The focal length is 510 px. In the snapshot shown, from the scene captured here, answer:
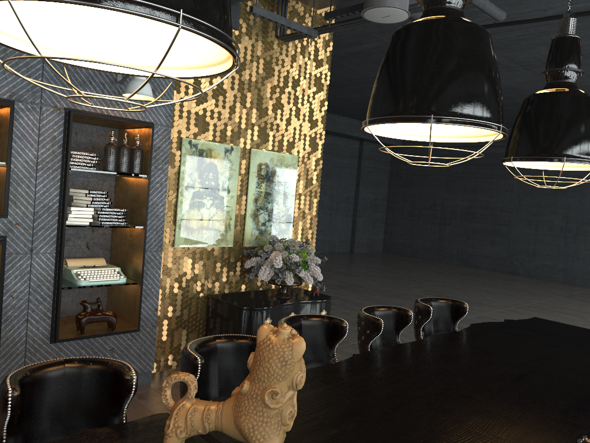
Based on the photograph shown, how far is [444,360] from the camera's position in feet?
10.2

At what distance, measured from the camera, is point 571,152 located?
9.78 ft

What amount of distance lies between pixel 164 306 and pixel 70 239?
1.08m

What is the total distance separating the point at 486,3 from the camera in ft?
17.8

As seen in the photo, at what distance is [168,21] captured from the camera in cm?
99

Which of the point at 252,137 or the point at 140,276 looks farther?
the point at 252,137

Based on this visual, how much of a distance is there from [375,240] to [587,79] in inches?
392

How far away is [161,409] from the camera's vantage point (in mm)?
4191

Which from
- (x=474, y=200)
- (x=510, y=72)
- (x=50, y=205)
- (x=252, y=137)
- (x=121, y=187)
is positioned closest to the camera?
(x=50, y=205)

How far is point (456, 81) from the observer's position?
1.97m

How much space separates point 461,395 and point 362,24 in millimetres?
3494

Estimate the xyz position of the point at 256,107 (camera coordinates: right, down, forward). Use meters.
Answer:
(-0.42, -1.19, 5.59)

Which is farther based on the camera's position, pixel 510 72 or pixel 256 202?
pixel 510 72

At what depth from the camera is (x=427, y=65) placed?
6.55 ft

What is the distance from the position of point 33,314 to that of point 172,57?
3169 millimetres

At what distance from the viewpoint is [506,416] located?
2.34 metres

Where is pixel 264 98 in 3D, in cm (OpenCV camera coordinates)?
(-33, -129, 564)

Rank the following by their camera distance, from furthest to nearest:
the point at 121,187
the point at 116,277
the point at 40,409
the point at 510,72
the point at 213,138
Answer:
1. the point at 510,72
2. the point at 213,138
3. the point at 121,187
4. the point at 116,277
5. the point at 40,409

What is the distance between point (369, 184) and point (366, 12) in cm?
1396

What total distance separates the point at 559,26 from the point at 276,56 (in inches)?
125

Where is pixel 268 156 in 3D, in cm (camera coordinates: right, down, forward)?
(-29, -67, 572)

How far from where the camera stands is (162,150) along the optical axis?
4.55 m

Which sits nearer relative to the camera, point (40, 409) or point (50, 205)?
point (40, 409)
